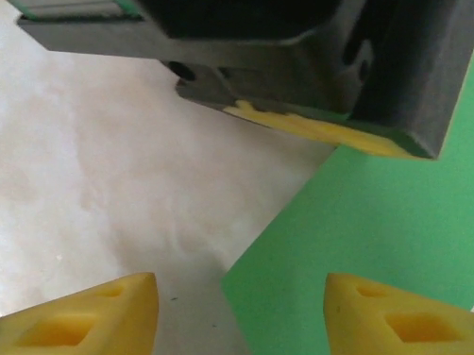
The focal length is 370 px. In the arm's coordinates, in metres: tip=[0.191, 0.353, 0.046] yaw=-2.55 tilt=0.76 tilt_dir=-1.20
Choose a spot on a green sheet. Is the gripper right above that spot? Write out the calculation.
Green sheet: at (391, 233)
Where the gripper would land: (219, 285)
Error right in the image: about 0.064 m
Error up in the image: about 0.018 m
Image right, in the arm's axes = (cos(yaw), sin(yaw)) = (cos(-2.55), sin(-2.55)) = (-0.830, -0.558)
Image up, in the arm's axes = (-sin(yaw), cos(yaw)) = (0.558, -0.830)
Move = error right * image right + error up * image up = 0.064 * (-0.830, -0.558) + 0.018 * (0.558, -0.830) = (-0.043, -0.051) m
Goal = tip + move = (0.191, 0.353) + (-0.043, -0.051) = (0.148, 0.302) m
Distance to move = sqrt((-0.043)^2 + (-0.051)^2) = 0.067 m
Lined up (within 0.02 m)? 0.067 >= 0.02, so no
